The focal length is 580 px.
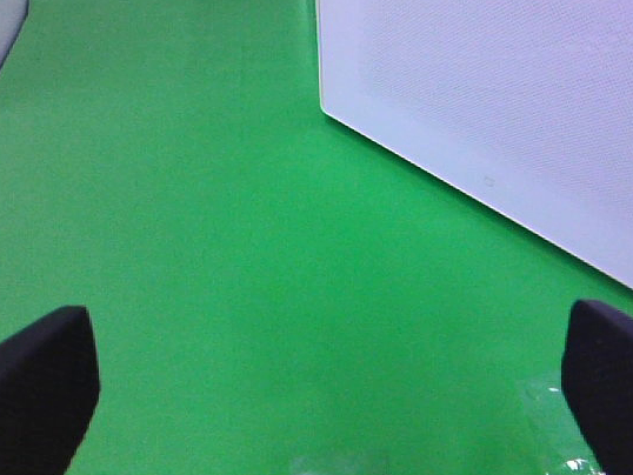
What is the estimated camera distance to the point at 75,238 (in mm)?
464

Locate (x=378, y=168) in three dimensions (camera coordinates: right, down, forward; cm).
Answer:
(5.3, -5.9, 49.4)

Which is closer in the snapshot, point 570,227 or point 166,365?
point 570,227

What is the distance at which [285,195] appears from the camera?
479 mm

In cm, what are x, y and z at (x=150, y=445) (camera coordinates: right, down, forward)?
(-9.9, 12.3, 36.3)

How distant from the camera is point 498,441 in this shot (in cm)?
35.1

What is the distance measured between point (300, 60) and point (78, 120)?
225 mm

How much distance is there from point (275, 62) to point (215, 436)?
380mm

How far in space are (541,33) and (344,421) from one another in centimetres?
24.8

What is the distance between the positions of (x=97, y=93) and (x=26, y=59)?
0.109 meters

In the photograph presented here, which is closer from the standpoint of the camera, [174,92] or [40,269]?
[40,269]

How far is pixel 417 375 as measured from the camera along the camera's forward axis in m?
0.378

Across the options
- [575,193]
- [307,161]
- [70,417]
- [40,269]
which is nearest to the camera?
[70,417]

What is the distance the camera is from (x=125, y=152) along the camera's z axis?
1.712 ft

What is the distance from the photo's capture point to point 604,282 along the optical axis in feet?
1.355

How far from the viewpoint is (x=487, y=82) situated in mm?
333

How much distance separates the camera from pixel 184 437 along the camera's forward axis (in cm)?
36.4

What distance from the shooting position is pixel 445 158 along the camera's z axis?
40.4 cm

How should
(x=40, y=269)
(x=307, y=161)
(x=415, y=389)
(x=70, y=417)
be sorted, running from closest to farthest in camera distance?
(x=70, y=417) < (x=415, y=389) < (x=40, y=269) < (x=307, y=161)

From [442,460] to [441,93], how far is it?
0.224m

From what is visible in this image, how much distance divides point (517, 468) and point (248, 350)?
17.7 centimetres

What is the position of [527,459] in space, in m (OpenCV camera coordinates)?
(0.122, 0.127, 0.344)

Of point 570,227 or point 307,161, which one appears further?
point 307,161
